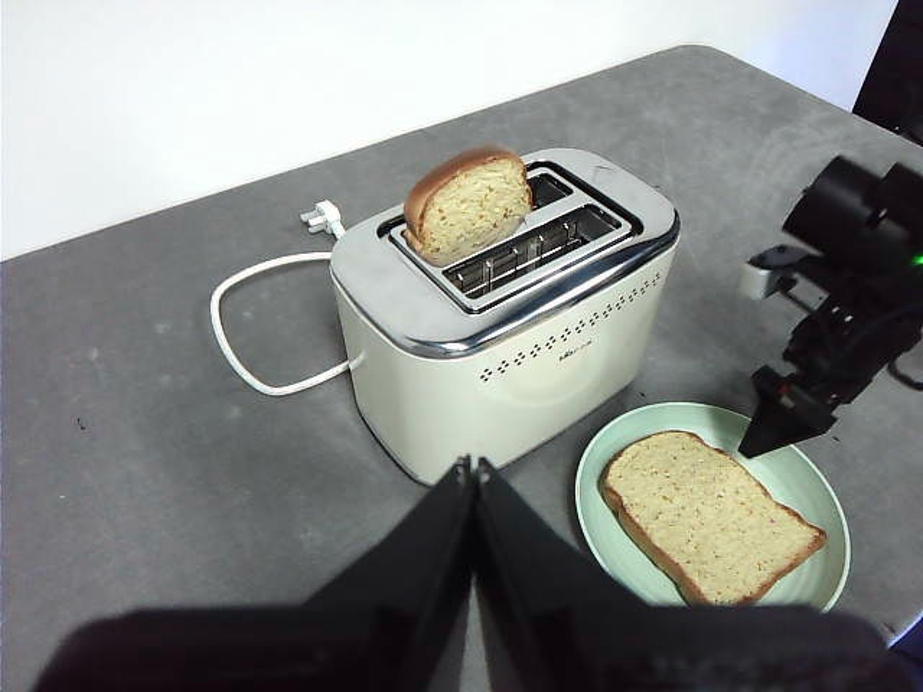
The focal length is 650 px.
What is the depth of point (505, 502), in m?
0.108
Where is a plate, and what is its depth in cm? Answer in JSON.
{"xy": [786, 472], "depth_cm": 53.7}
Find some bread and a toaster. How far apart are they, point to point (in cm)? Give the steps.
Bread: pixel (690, 505), depth ≈ 49.7 cm
Toaster: pixel (479, 353), depth ≈ 40.4 cm
Offset across the image ≈ 19.8 cm
Depth offset = 49.7 − 40.4 = 9.3 cm
Distance = √(offset across the image² + depth offset²) = √(19.8² + 9.3²) = 21.9 cm
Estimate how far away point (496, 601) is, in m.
0.096
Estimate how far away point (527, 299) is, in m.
0.419
